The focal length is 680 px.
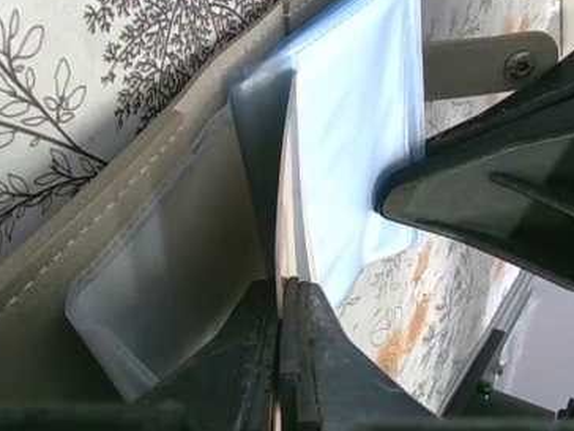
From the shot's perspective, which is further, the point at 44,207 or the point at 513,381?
the point at 513,381

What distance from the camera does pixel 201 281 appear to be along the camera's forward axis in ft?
0.485

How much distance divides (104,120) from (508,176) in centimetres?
13.5

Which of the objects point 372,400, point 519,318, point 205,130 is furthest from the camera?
point 519,318

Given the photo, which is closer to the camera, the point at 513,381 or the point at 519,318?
the point at 519,318

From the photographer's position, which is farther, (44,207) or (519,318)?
(519,318)

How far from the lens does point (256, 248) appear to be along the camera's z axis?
0.167 metres

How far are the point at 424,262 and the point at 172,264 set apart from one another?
20.7 cm

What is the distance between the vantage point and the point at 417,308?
1.083 feet

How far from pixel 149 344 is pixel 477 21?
221 mm

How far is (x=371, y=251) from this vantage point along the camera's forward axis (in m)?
0.212

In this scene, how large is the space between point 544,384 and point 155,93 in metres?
0.809

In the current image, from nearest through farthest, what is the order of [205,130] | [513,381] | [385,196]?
[205,130] → [385,196] → [513,381]

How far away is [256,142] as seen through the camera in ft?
0.484

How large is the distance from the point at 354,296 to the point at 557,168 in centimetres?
8.2

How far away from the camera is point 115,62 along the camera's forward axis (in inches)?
4.34

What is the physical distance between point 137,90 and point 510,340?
613 mm

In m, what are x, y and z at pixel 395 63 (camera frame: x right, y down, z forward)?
(0.029, -0.040, 0.181)

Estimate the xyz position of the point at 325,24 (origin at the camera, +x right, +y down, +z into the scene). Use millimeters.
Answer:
(9, -42, 150)

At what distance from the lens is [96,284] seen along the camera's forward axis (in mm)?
117

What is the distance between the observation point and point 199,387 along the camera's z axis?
0.085 metres

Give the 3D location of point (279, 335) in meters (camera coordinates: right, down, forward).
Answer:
(-0.001, 0.019, 0.108)

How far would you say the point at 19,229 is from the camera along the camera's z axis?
0.102 meters
